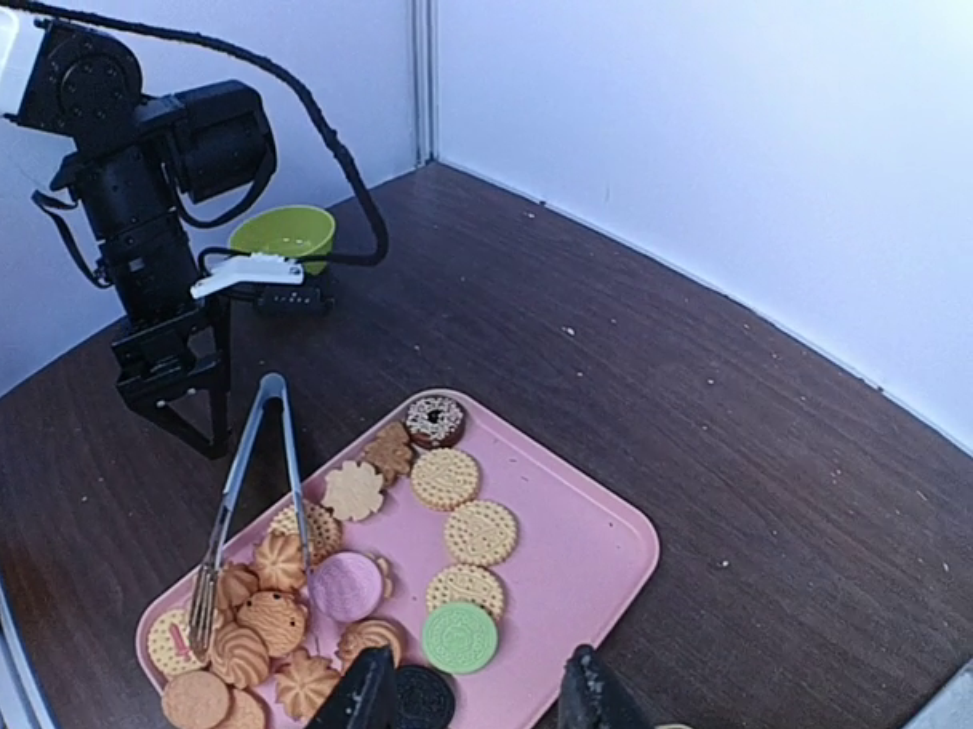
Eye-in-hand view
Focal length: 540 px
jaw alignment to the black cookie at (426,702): Left: 3cm, down: 18cm
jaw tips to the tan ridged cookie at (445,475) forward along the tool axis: 25cm
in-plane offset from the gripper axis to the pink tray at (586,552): Right: 8cm, down: 16cm
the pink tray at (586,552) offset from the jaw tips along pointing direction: 21cm
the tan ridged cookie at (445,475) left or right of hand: Left
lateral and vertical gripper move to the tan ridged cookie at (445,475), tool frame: Left: 2cm, down: 12cm
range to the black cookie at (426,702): 26cm
